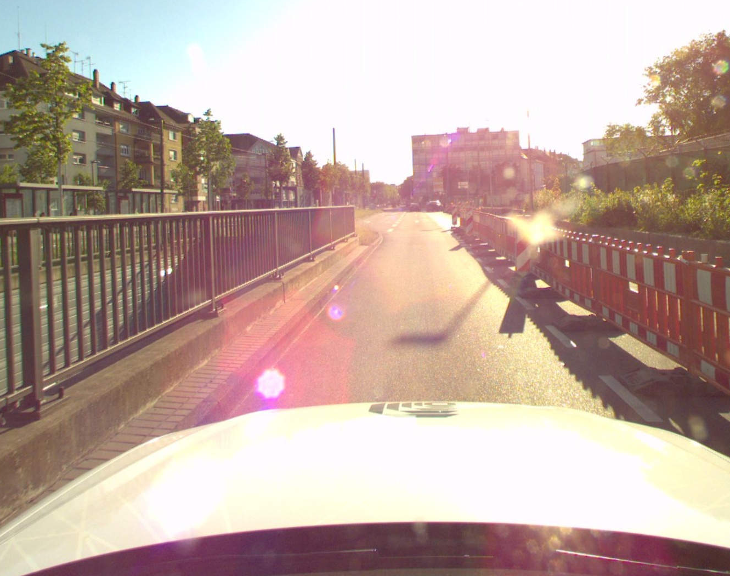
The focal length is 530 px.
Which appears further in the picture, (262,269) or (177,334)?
(262,269)

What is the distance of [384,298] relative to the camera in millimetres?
8625

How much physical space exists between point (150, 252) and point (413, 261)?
10033 millimetres

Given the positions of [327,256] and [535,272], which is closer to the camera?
[535,272]

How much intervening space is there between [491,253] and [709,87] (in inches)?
2154

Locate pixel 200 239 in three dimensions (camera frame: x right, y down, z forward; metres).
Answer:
(-1.56, -0.48, 5.22)

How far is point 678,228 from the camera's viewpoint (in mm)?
10478

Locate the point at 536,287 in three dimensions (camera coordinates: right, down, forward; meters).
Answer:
(2.83, -0.02, 8.63)

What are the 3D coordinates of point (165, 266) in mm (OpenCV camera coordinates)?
(-1631, -203, 4566)

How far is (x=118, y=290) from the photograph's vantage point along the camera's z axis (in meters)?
3.87

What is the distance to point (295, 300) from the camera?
25.7ft

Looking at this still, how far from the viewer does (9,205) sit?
95.9 feet

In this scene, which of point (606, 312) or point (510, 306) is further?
point (510, 306)

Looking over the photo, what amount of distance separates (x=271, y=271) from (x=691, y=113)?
2693 inches

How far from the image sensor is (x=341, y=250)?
526 inches

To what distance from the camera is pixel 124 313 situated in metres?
3.94

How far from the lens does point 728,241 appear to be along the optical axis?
8.11m

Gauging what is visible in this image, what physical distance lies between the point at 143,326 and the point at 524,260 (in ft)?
23.6

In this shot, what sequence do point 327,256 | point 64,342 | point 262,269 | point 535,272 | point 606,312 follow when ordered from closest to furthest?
point 64,342, point 606,312, point 262,269, point 535,272, point 327,256

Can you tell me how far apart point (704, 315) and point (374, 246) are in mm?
14418

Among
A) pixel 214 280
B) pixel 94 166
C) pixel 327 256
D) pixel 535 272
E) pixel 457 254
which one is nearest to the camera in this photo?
pixel 214 280

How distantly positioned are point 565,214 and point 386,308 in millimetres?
14014

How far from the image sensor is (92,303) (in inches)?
142
